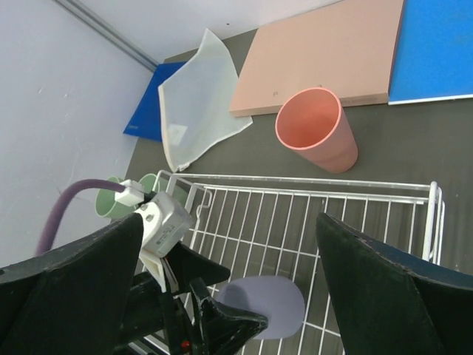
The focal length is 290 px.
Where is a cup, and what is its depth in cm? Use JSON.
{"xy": [312, 127], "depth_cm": 42.9}
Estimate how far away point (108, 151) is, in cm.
84.8
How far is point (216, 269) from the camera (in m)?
0.360
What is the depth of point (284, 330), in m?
0.336
